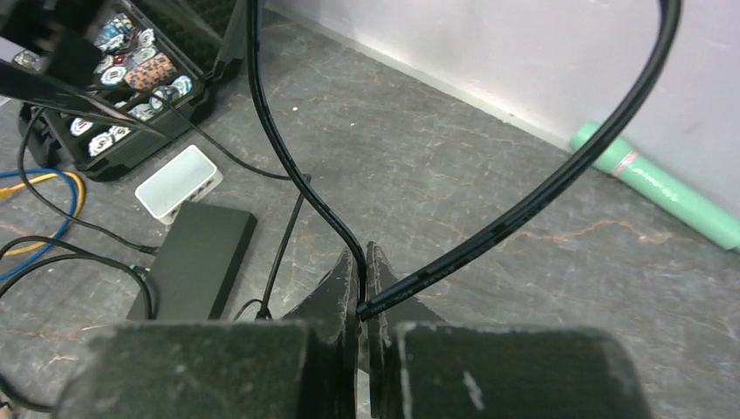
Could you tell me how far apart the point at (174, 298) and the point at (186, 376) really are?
46.7 centimeters

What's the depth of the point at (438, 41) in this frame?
54.0 centimeters

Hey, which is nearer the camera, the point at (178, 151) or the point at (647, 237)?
the point at (647, 237)

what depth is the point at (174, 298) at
43.8 centimeters

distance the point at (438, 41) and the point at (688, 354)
47.5 centimeters

